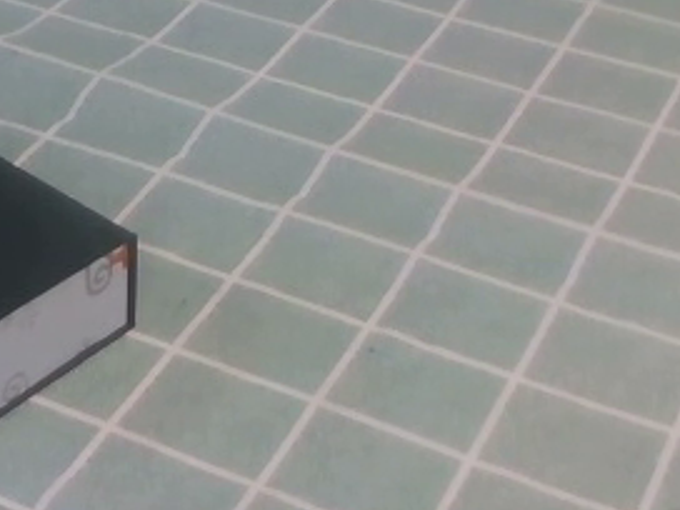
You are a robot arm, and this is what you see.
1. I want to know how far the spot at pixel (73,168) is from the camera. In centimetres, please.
52.6cm
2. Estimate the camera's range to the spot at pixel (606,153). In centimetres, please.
56.4cm
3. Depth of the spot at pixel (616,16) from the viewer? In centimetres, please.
64.7cm
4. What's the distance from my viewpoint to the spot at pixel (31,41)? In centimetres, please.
59.1cm
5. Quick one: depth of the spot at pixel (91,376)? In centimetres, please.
44.2cm
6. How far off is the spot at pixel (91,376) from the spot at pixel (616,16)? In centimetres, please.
30.8cm
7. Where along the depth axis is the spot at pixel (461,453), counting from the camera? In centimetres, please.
43.3cm
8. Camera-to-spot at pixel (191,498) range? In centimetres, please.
40.7cm
